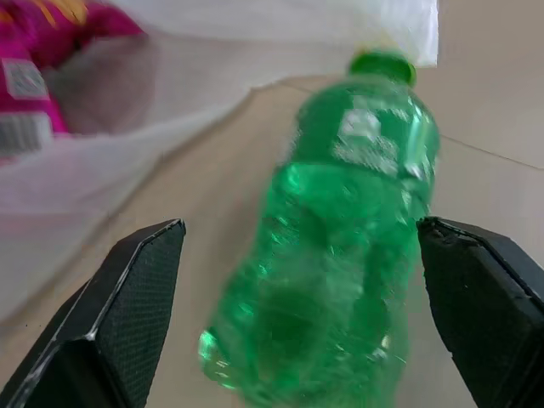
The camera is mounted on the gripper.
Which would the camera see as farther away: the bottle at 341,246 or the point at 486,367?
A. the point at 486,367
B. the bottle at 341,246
B
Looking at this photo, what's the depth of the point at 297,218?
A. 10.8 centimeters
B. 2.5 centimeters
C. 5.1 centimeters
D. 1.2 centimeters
A
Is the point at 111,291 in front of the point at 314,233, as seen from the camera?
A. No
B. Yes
B
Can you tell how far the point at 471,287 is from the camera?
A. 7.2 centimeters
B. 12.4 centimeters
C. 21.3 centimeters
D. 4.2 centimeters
A
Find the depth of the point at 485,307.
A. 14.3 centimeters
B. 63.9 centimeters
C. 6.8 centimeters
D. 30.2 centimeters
C
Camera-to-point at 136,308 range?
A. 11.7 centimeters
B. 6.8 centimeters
B
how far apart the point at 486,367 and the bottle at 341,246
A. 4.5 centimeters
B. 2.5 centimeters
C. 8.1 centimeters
A
